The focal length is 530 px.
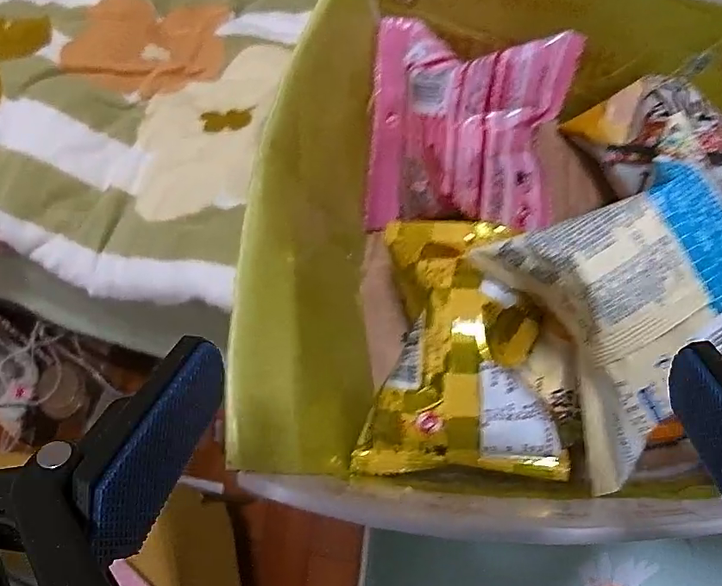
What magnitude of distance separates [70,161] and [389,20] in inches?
18.00

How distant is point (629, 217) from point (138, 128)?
1.901 ft

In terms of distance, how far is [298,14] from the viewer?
0.668 meters

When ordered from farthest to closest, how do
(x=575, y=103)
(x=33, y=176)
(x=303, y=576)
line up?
(x=303, y=576) → (x=33, y=176) → (x=575, y=103)

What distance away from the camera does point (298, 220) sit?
0.227m

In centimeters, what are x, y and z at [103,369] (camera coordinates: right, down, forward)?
(-52.4, 17.0, 98.3)

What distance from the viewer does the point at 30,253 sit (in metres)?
0.550

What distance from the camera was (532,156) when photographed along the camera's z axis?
23.6 cm

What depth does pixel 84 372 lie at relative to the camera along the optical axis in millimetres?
958

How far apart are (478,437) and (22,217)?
56.6 cm

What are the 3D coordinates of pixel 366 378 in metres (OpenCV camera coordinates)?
(0.002, 0.045, 0.277)

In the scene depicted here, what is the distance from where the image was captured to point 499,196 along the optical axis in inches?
9.43

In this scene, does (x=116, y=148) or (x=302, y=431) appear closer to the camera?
(x=302, y=431)

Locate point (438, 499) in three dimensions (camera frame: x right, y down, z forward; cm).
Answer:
(2.6, 7.7, 18.5)

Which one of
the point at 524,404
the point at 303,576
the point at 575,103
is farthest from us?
the point at 303,576

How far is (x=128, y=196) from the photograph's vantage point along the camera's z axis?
55.0cm

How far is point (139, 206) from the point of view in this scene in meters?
0.542

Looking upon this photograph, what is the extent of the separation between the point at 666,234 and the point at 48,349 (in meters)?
1.092

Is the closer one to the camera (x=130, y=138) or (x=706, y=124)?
(x=706, y=124)

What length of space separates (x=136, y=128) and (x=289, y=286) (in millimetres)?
488

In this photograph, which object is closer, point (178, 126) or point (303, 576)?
point (178, 126)

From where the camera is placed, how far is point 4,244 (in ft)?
1.782

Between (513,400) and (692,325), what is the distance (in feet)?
0.244
